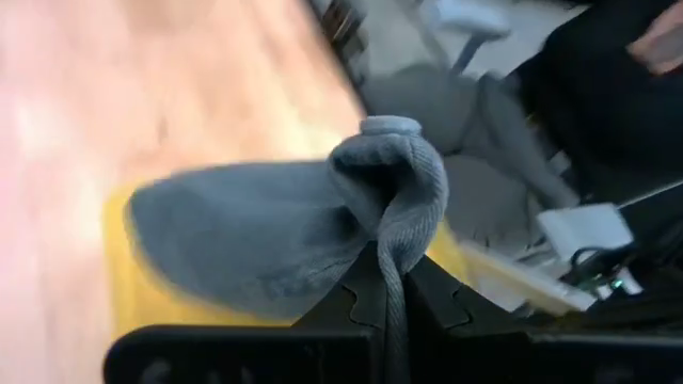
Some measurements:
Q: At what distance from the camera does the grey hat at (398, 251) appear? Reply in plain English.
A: Maybe 8.7 centimetres.
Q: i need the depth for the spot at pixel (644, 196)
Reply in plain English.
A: 72.9 centimetres.
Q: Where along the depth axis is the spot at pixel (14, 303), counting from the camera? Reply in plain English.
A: Looks like 20.4 centimetres.
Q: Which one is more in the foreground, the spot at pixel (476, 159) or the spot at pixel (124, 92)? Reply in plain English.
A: The spot at pixel (124, 92) is closer to the camera.
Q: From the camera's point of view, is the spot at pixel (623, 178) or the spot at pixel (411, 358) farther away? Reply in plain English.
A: The spot at pixel (623, 178) is more distant.
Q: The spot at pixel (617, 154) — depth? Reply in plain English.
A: The spot at pixel (617, 154) sits about 66.2 centimetres away.
